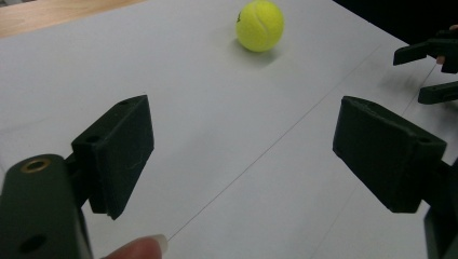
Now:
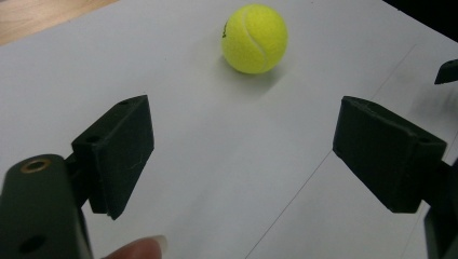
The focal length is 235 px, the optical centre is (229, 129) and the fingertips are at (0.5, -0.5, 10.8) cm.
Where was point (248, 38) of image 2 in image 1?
[257, 20]
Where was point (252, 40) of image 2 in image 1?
[259, 22]
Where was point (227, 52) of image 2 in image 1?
[240, 32]
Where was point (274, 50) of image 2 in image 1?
[275, 30]
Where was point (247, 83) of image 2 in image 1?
[254, 59]
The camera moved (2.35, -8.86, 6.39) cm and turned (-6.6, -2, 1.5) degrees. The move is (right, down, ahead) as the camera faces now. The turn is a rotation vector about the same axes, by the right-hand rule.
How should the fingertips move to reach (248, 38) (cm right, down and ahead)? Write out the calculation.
Match in image 1: (257, 20)
Lens distortion: small
Corrected for the turn = (257, 20) rotated by (6.6, 2, -1.5) degrees = (264, -16)
Shift in y = -16 - 38 = -54 px
Pixels from centre = -16 - 129 = -145 px
Depth = (focal length * move down - pixels from centre * move ahead) / shift = (235 * (-8.86) - (-145) * 6.39) / (-54) = (-2082.1 - (-926.55)) / (-54) = -1155.55 / (-54) = 21.4 cm
Right of the camera = (x - centre x) * depth / focal length = (248 - 229) * 21.4 / 235 = 1.7 cm
Down from the camera = (y - centre y) * depth / focal length = (38 - 129) * 21.4 / 235 = -8.3 cm
Offset = (right, down, depth) - fingertips = (1.7, -8.3, 21.4) - (0.5, -0.5, 10.8) = (1.2, -7.8, 10.6) cm
Would the fingertips close on that exact spot? no
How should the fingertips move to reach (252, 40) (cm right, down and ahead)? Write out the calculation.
Match in image 1: (259, 22)
Lens distortion: small
Corrected for the turn = (259, 22) rotated by (6.6, 2, -1.5) degrees = (266, -14)
Shift in y = -14 - 40 = -54 px
Pixels from centre = -14 - 129 = -143 px
Depth = (focal length * move down - pixels from centre * move ahead) / shift = (235 * (-8.86) - (-143) * 6.39) / (-54) = (-2082.1 - (-913.77)) / (-54) = -1168.33 / (-54) = 21.6 cm
Right of the camera = (x - centre x) * depth / focal length = (252 - 229) * 21.6 / 235 = 2.1 cm
Down from the camera = (y - centre y) * depth / focal length = (40 - 129) * 21.6 / 235 = -8.2 cm
Offset = (right, down, depth) - fingertips = (2.1, -8.2, 21.6) - (0.5, -0.5, 10.8) = (1.6, -7.7, 10.8) cm
Would the fingertips close on that exact spot? no
